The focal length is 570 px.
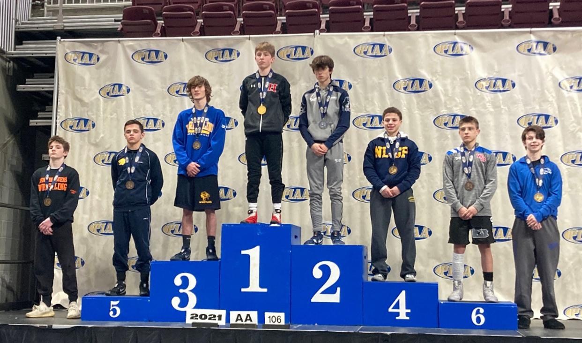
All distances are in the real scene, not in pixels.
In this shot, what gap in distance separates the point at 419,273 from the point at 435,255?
0.24 m

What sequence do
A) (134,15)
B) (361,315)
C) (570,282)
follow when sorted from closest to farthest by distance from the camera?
1. (361,315)
2. (570,282)
3. (134,15)

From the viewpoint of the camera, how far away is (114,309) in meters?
4.51

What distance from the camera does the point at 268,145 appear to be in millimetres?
4781

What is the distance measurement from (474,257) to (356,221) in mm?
1254

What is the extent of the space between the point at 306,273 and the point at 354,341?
0.69m

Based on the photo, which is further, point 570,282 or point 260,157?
point 570,282

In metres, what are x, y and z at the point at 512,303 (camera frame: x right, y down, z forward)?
(1.63, 0.97, 4.21)

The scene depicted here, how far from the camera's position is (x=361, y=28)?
22.4ft

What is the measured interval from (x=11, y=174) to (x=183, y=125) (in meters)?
3.13

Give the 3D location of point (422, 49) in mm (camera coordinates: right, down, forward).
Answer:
(1422, -1324, 6203)

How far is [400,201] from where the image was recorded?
4.68m

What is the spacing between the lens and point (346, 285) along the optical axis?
4.27 m

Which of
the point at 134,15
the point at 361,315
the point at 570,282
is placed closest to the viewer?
the point at 361,315

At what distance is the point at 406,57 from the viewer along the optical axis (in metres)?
6.22

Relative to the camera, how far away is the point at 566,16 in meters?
6.39

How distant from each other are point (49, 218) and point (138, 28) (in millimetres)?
2973

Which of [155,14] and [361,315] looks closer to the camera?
[361,315]

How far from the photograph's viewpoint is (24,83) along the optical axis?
726 centimetres

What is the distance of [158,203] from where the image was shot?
6.34 m

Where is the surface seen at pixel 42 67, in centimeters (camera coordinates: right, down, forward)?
(-320, -134, 737)

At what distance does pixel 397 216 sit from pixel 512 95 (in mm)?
2314
